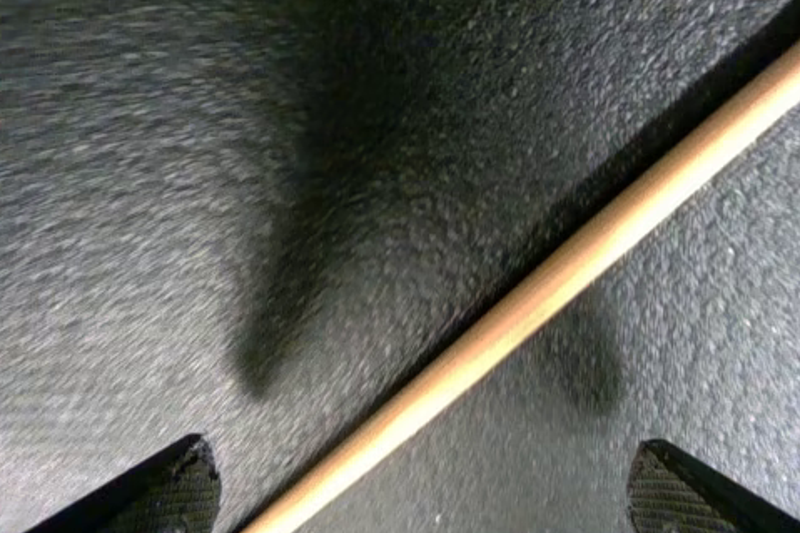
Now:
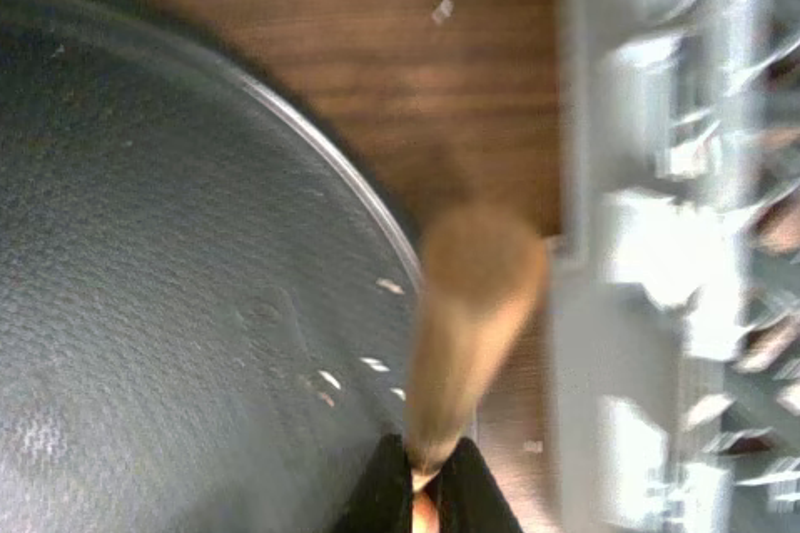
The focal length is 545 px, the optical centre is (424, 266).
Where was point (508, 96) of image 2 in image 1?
out of view
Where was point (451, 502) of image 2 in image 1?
on the gripper
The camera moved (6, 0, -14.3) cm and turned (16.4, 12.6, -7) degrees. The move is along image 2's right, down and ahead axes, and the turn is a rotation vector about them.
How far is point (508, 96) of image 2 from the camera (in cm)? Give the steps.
In image 1: out of view, so can't triangulate
Depth ≈ 20.2 cm
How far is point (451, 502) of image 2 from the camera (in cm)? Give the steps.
In image 1: it moves with the camera, so can't triangulate
Depth ≈ 6.9 cm
